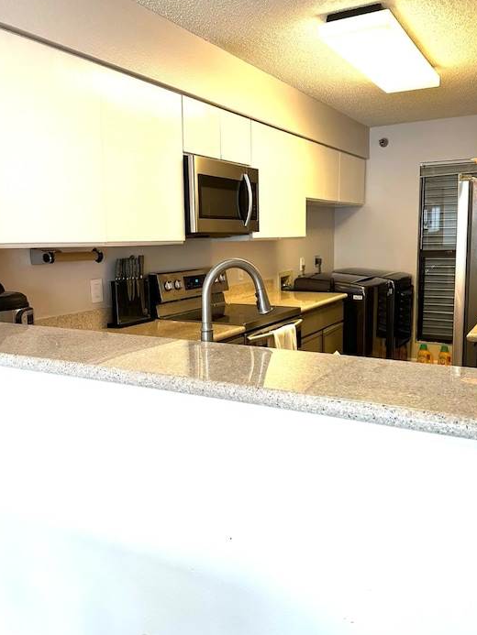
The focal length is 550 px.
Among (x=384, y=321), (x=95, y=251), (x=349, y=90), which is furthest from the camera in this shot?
(x=384, y=321)

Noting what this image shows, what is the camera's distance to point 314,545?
103 centimetres

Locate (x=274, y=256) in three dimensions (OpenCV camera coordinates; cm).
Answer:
(28, -48, 428)

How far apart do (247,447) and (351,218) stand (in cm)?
443

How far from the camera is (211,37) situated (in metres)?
2.62

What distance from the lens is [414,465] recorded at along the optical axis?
910 millimetres

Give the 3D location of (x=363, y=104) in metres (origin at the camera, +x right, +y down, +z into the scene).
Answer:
(0.92, -1.57, 4.05)

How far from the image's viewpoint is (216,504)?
3.71ft

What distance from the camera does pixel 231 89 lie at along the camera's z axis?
2.88m

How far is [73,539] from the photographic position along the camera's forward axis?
138 centimetres

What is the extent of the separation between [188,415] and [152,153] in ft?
5.17

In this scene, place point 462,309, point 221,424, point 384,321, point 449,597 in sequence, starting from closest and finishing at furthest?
point 449,597 < point 221,424 < point 462,309 < point 384,321

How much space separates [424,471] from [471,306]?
7.75 feet

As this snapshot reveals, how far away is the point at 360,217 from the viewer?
5.16 meters

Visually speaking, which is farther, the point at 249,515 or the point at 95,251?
the point at 95,251

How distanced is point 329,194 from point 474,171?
137cm

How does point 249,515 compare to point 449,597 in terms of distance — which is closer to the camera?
point 449,597

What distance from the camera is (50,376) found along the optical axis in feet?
4.37

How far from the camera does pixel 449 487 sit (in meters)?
0.89

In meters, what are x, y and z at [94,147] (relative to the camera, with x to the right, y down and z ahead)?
(-0.54, -0.65, 2.08)

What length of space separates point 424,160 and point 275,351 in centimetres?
412

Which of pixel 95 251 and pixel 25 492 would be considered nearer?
pixel 25 492

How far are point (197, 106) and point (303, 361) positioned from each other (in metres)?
1.90
